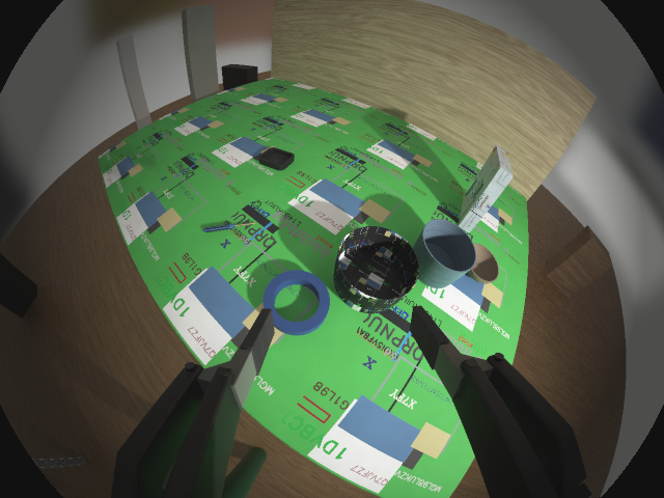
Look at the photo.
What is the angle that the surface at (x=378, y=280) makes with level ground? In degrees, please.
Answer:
0
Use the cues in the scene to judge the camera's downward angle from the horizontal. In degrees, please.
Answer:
55
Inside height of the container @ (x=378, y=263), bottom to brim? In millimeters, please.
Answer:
68
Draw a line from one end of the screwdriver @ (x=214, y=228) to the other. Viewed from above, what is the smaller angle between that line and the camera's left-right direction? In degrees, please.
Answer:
14
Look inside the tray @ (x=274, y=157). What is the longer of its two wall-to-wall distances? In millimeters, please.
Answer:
73
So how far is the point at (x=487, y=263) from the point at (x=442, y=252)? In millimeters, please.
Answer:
129
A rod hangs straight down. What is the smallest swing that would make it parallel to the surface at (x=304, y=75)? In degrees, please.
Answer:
0
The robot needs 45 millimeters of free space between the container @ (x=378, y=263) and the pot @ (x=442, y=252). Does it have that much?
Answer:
No.
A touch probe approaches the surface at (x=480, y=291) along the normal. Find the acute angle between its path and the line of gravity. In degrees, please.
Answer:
0
